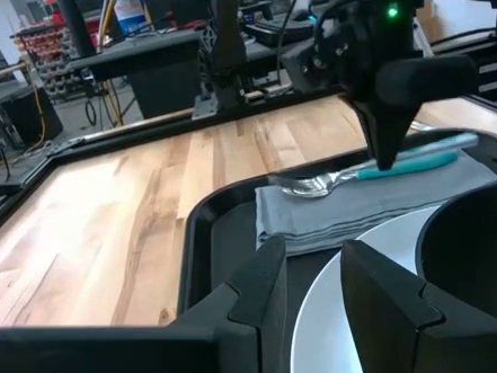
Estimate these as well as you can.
**Which side of the fingers is the tray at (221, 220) on, and how far over in inches? Round it. Return JSON. Use signs: + is right.**
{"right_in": -3}

**How far away from the fingertips is the grey napkin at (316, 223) in inches? Round it. Return JSON.**
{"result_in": 10}

**I need the offset from my fingertips to the plate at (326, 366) along my own left/right, up/down and forward/back axes. Give it in inches. Round it. Return JSON. Use signs: + is right and down and forward.**
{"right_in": 1, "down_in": 5, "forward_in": 3}

**Is the tray beyond where the jaws end up after a 20 in advance along their pointing direction? Return JSON.**
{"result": false}

